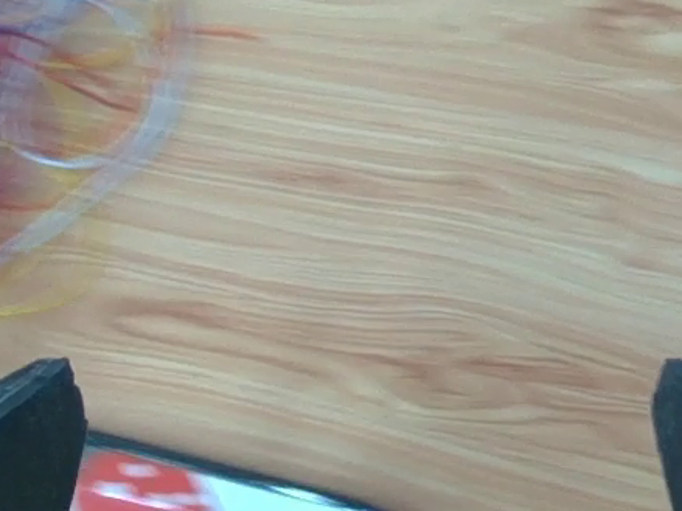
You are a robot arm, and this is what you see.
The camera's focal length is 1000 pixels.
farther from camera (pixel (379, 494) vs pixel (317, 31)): pixel (317, 31)
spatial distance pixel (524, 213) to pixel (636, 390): 9.0 centimeters
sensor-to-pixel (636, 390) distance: 38.7 centimeters
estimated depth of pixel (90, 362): 43.8 centimeters
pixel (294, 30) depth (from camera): 49.3 centimeters
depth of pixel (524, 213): 42.8 centimeters
